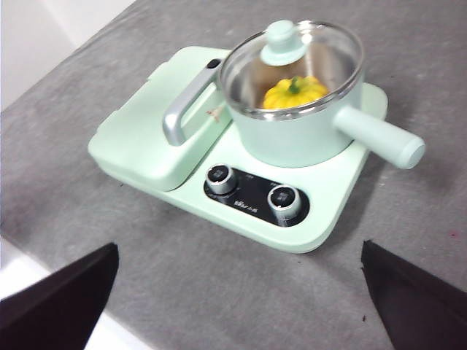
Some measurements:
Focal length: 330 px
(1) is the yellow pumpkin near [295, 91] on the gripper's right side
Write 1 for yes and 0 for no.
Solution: 1
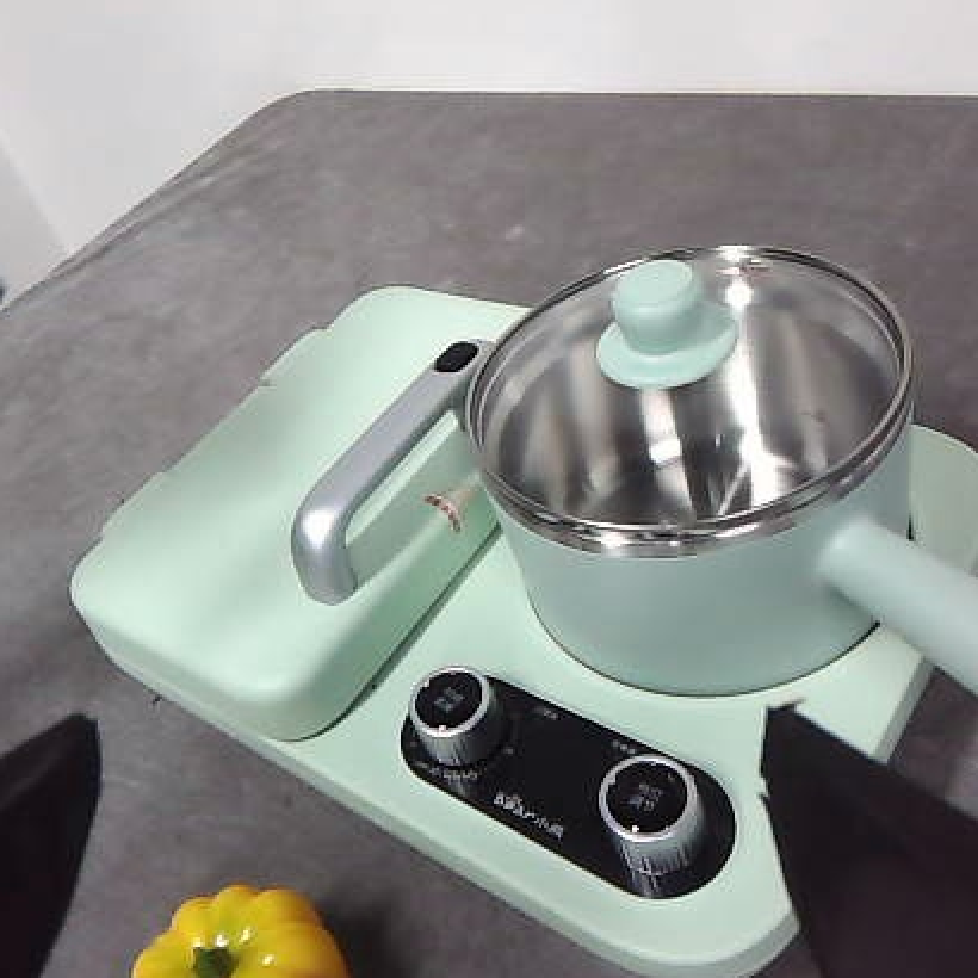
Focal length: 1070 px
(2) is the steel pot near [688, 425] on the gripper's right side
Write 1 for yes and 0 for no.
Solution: 1
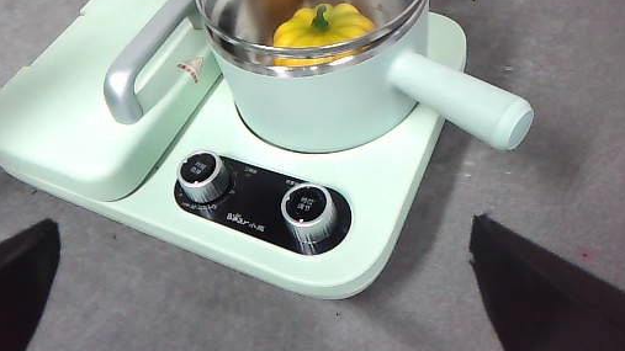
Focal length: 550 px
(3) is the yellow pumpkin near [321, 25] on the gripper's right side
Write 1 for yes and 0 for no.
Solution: 1
